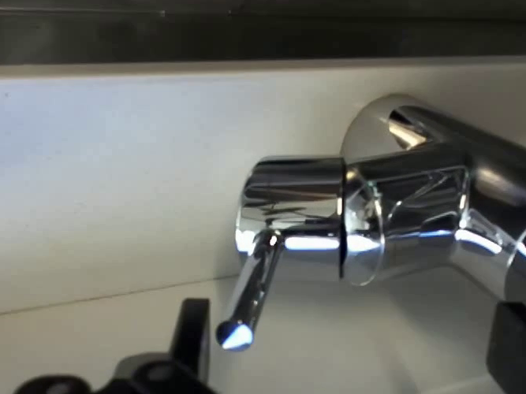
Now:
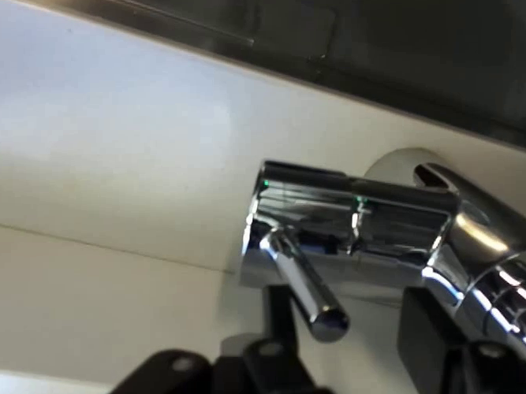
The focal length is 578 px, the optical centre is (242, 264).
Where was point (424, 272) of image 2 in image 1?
[458, 235]
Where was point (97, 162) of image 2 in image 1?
[77, 218]
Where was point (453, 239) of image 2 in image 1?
[480, 194]
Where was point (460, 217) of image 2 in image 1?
[480, 169]
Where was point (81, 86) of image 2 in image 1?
[36, 147]
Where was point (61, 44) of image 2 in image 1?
[1, 111]
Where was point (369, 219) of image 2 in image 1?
[384, 201]
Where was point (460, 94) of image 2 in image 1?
[384, 2]
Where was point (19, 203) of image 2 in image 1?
[10, 286]
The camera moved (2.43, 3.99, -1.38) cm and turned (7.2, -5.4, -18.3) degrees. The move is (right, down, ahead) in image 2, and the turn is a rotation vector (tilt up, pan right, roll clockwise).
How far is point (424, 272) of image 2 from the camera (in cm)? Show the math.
Same point in image 1: (458, 235)
Lens distortion: small
With the camera's turn undone = (458, 235) rotated by (-7.2, 5.4, 18.3) degrees = (510, 389)
Shift in y = 389 - 272 = 117 px
Pixels from centre = 389 - 264 = 125 px
Depth = (focal length * move down - pixels from centre * move ahead) / shift = (578 * 3.99 - 125 * (-1.38)) / 117 = (2306.22 - (-172.5)) / 117 = 2478.72 / 117 = 21.2 cm
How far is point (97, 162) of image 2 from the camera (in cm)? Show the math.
Same point in image 1: (77, 218)
Lens distortion: small
With the camera's turn undone = (77, 218) rotated by (-7.2, 5.4, 18.3) degrees = (145, 250)
Shift in y = 250 - 162 = 88 px
Pixels from centre = 250 - 264 = -14 px
Depth = (focal length * move down - pixels from centre * move ahead) / shift = (578 * 3.99 - (-14) * (-1.38)) / 88 = (2306.22 - 19.32) / 88 = 2286.9 / 88 = 26.0 cm
